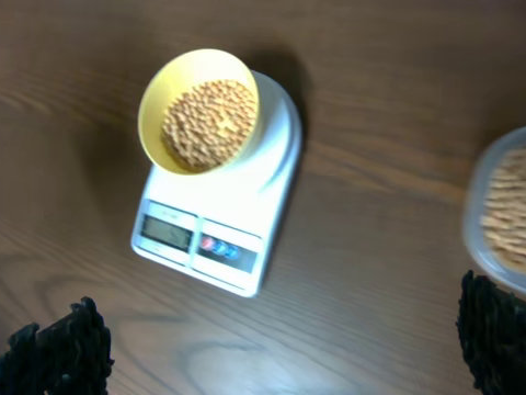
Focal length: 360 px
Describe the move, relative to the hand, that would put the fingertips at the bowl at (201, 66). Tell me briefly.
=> About 66 millimetres left, 43 millimetres up and 282 millimetres forward.
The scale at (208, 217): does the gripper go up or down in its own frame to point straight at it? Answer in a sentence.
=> In the end effector's frame, the vertical direction toward the scale at (208, 217) is down.
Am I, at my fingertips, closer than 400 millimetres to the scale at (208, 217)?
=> yes
